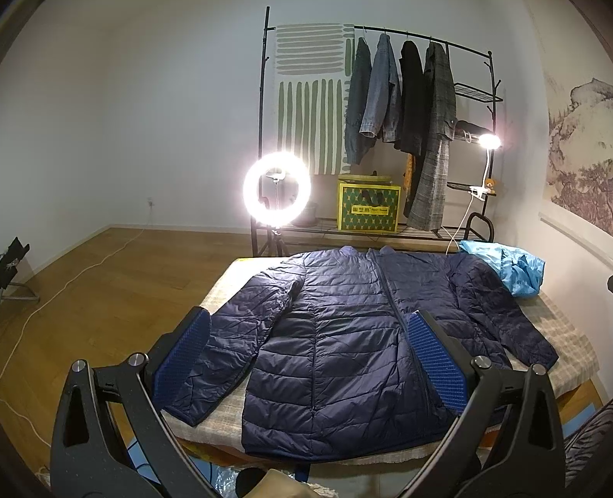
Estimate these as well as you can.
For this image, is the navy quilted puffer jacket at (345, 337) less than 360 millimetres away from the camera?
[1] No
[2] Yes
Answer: 1
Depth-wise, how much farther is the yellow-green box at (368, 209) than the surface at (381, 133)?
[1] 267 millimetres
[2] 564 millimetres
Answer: 1
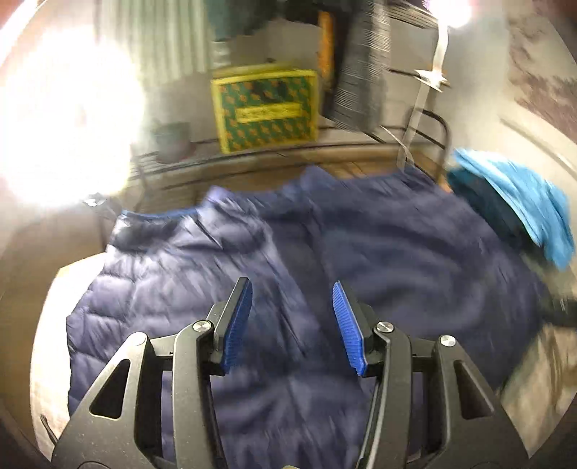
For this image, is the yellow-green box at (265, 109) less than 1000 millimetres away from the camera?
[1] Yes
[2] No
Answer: 1
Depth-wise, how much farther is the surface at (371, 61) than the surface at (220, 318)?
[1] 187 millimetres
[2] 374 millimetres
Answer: 2
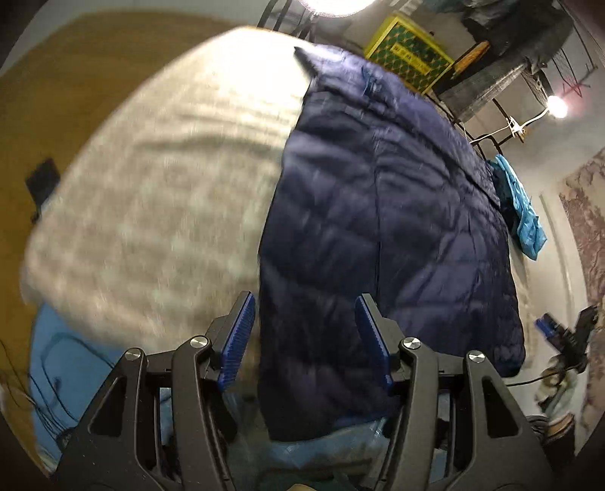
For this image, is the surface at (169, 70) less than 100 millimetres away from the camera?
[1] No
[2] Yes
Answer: 1
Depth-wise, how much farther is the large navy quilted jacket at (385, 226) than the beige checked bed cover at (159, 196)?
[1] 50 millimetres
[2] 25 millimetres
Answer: 1
